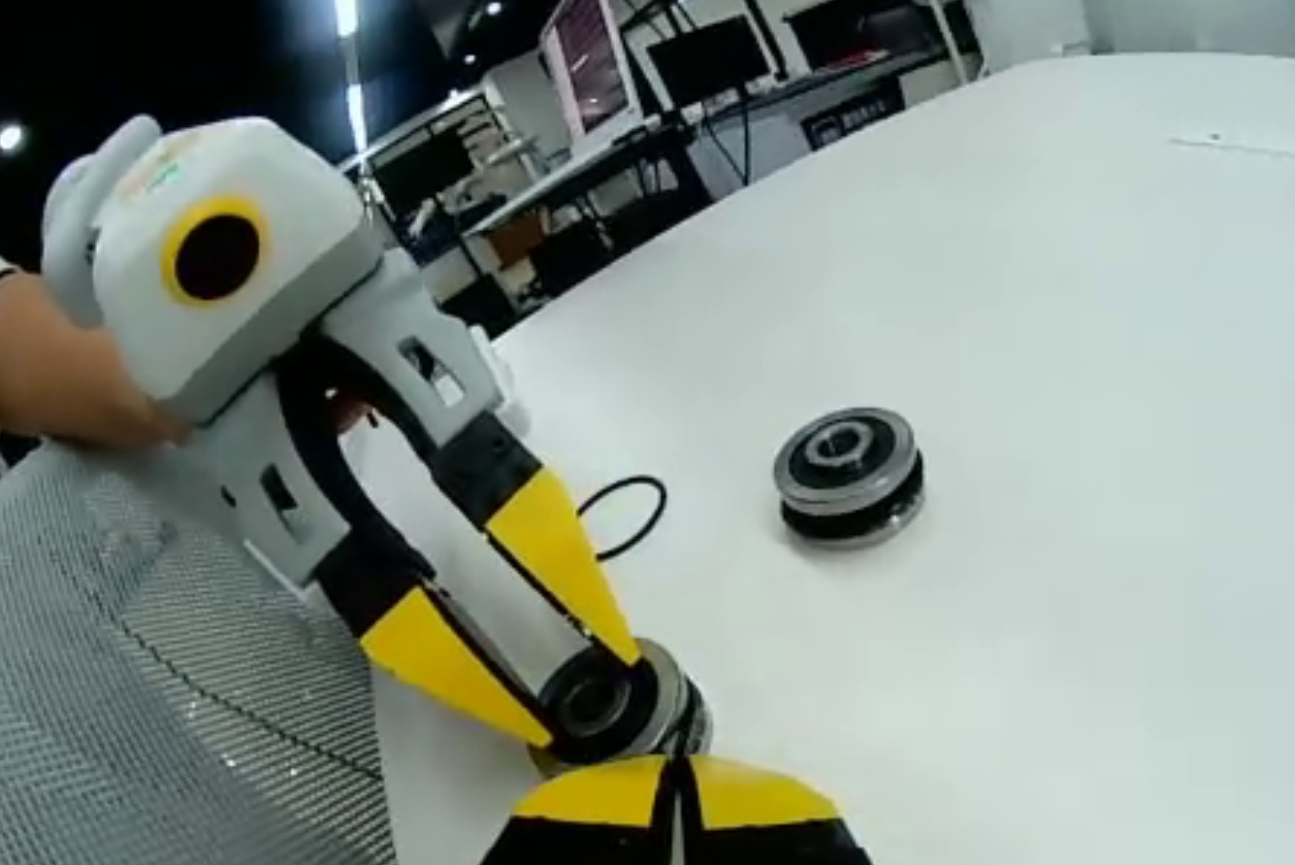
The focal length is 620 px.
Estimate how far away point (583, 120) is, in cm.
81.9
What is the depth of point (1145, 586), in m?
0.103
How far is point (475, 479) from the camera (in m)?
0.141
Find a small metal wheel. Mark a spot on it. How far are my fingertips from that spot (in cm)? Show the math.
Where the fingertips would meet: at (680, 749), depth ~ 12.5 cm
Small metal wheel: at (848, 473), depth ~ 15.7 cm
Forward = object depth - fingertip depth = 15.7 - 12.5 = 3.2 cm
Right of the fingertips ~ 4.5 cm
Down from the fingertips ~ -6.0 cm
Distance = sqrt(forward**2 + right**2 + down**2) = sqrt(3.2**2 + 4.5**2 + (-6.0)**2) = 8.2 cm
